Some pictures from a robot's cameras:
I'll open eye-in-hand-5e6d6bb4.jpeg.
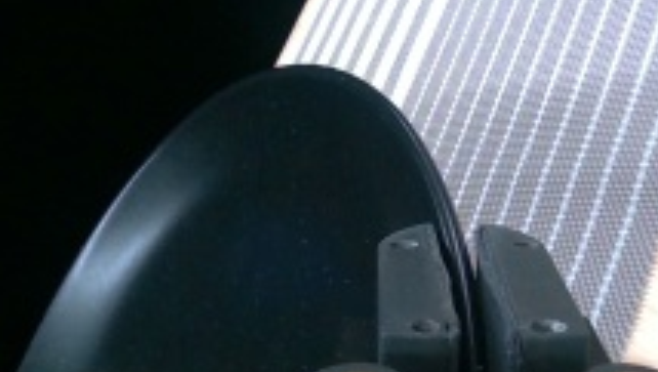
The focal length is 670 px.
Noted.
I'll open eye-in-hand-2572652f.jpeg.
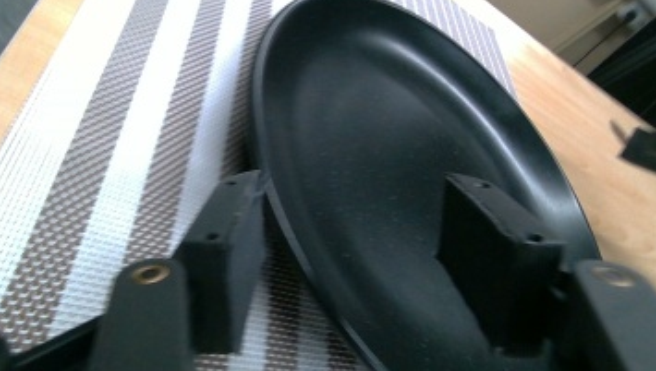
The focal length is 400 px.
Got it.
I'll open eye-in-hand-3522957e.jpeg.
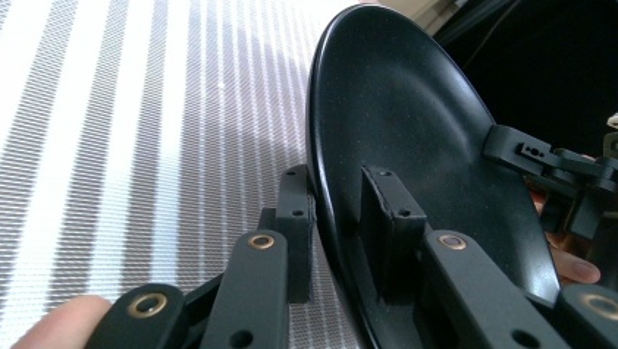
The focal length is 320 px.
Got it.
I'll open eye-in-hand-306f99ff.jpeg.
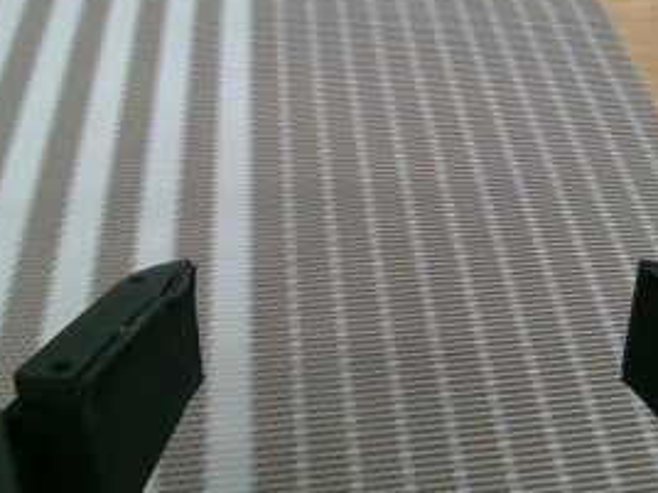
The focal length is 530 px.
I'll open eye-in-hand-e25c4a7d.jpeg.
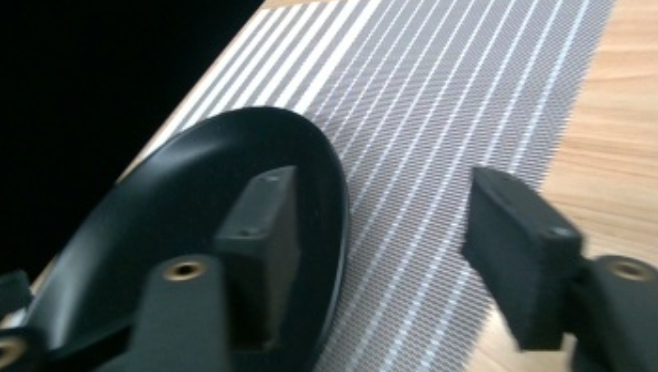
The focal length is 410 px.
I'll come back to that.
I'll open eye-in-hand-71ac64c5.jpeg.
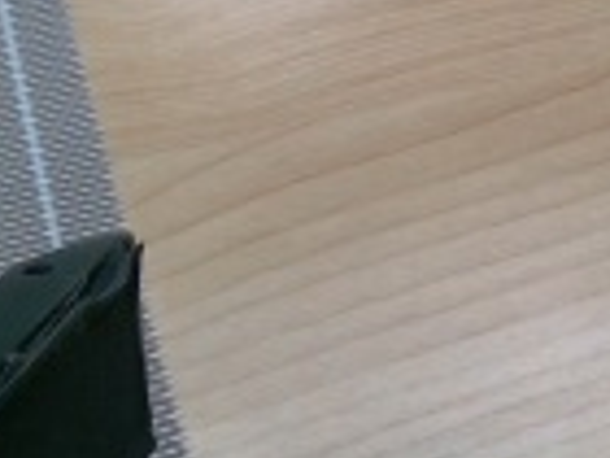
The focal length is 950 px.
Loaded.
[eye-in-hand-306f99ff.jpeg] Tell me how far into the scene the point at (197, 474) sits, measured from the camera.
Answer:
About 12.8 centimetres
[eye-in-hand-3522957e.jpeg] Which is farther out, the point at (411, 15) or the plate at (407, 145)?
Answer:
The point at (411, 15)
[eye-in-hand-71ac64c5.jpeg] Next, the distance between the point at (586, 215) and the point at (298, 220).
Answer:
About 5.8 centimetres
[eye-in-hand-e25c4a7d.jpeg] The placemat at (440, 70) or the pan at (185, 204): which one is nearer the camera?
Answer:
The placemat
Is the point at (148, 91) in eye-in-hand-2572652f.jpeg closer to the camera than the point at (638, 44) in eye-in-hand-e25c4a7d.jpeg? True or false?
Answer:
True
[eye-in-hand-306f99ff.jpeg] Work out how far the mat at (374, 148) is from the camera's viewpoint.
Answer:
About 18.3 centimetres
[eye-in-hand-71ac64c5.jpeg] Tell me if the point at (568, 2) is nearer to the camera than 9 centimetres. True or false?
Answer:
False
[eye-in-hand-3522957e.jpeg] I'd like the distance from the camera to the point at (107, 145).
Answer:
About 14.6 centimetres
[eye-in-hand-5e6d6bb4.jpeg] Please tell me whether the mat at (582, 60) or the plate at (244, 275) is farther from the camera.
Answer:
The mat
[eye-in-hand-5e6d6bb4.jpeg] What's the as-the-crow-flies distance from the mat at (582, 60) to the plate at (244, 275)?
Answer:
About 15.0 centimetres
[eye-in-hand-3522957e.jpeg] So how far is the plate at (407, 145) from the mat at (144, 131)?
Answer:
About 14.6 centimetres
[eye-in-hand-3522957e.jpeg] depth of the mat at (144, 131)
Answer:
About 16.1 centimetres
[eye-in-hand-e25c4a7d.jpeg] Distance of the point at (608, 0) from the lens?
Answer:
About 18.6 centimetres
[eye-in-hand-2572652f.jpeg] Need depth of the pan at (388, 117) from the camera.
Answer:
About 20.7 centimetres
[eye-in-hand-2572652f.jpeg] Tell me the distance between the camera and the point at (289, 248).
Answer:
About 9.4 centimetres
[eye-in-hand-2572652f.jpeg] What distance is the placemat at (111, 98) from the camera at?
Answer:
About 12.8 centimetres
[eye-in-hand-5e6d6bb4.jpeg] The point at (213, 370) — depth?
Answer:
About 18.9 centimetres
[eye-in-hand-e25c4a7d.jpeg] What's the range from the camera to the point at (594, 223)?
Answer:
About 13.7 centimetres
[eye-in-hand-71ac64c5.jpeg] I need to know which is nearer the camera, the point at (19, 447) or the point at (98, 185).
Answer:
The point at (19, 447)
